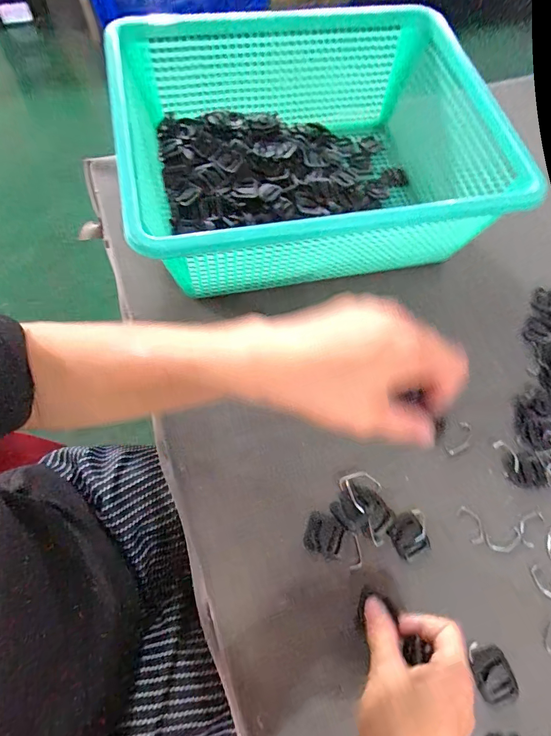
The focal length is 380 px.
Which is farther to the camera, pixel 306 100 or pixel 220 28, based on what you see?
pixel 306 100

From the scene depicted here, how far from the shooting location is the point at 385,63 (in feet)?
1.55

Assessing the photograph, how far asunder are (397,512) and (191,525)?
18.9 centimetres

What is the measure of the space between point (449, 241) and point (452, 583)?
331 millimetres

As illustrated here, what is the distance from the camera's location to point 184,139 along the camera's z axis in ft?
1.48

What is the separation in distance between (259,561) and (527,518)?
254 millimetres

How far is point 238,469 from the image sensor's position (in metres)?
0.36

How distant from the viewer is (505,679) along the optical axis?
0.31 metres

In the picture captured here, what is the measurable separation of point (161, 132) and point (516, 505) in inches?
22.06

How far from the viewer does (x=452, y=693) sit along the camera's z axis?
0.771 feet

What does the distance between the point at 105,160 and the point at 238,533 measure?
0.48 m

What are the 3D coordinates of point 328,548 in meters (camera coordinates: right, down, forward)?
(0.047, 0.160, 0.337)

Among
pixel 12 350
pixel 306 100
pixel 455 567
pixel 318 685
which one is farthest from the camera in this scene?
pixel 306 100

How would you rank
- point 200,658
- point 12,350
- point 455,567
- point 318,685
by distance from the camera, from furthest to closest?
1. point 200,658
2. point 455,567
3. point 318,685
4. point 12,350

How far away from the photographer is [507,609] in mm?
330

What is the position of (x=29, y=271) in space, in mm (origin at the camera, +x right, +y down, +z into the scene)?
(-324, -126, 497)

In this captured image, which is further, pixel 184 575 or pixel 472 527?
pixel 184 575

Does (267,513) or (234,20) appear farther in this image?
(234,20)

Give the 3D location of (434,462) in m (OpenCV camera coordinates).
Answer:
(0.155, 0.091, 0.368)

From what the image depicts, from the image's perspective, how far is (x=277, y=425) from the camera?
1.180ft

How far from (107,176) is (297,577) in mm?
503

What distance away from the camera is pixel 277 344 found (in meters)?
0.22

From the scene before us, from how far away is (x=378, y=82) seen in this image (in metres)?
0.49
